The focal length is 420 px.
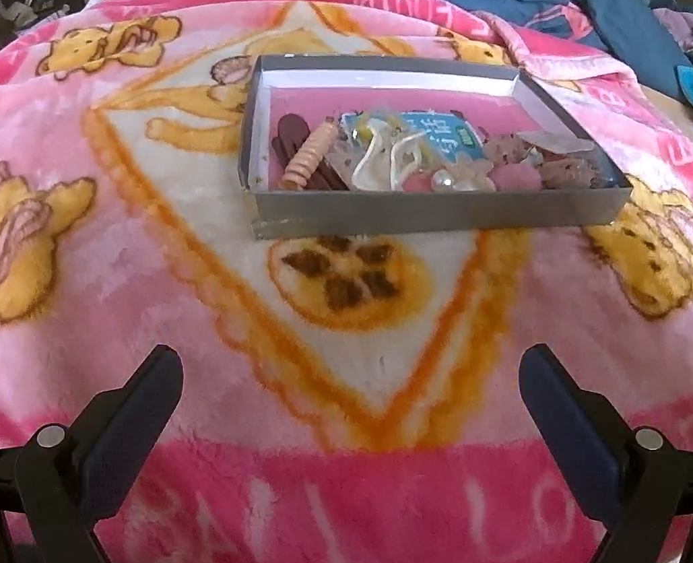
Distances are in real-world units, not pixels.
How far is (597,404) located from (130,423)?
0.10 m

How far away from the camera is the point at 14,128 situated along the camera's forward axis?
0.31 m

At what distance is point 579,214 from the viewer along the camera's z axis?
0.935 ft

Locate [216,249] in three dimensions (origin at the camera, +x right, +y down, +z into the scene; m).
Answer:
(-0.081, -0.019, 0.249)

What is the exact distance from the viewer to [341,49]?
0.48 meters

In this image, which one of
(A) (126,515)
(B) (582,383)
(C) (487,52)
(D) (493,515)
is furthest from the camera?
(C) (487,52)

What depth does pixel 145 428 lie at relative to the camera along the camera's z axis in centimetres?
8.6

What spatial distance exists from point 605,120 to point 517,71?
0.12 m

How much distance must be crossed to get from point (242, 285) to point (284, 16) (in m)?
0.49

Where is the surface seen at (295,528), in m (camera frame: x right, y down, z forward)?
(-0.021, 0.104, 0.151)

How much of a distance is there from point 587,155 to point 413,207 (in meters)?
0.18

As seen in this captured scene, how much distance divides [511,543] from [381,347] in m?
0.12

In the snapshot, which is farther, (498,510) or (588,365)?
(588,365)

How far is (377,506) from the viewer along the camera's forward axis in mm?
162

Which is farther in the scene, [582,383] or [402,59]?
[402,59]

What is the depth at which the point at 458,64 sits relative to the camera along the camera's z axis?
1.330 feet

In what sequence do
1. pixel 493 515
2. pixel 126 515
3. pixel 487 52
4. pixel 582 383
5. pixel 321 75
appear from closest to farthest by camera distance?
1. pixel 126 515
2. pixel 493 515
3. pixel 582 383
4. pixel 321 75
5. pixel 487 52

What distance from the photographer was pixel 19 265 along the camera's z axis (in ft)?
0.66

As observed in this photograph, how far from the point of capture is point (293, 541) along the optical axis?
0.15 metres

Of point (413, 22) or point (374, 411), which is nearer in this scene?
point (374, 411)

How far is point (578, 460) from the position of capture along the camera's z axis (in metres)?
0.07

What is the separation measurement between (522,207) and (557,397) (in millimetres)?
211

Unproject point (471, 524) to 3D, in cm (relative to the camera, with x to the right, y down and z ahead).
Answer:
(5.5, 11.2, 15.9)
